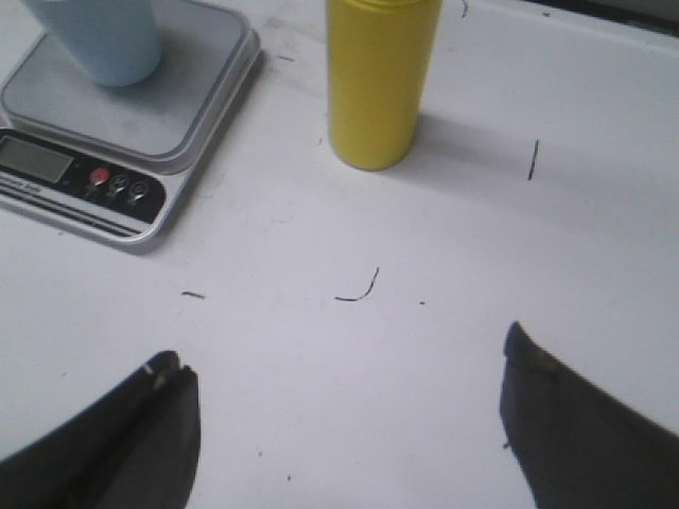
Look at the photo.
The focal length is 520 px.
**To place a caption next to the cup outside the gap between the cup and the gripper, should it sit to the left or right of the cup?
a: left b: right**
a

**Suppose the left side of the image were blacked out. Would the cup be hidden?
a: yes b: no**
a

